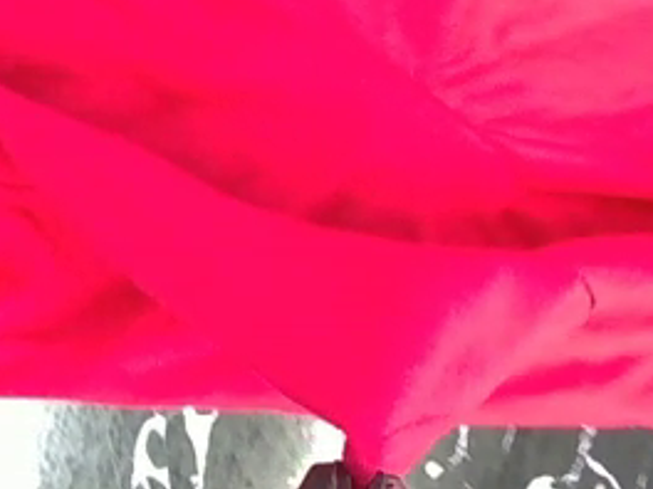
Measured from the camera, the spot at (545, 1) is 35.5 centimetres away.
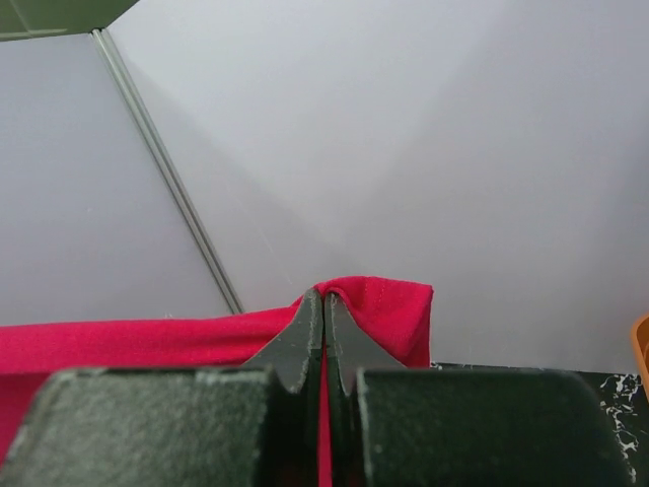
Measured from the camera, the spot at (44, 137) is 81.4 centimetres away.
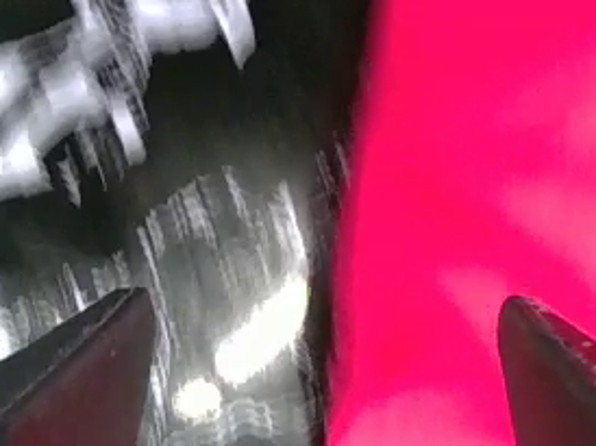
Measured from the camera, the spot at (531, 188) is 17.4 centimetres away.
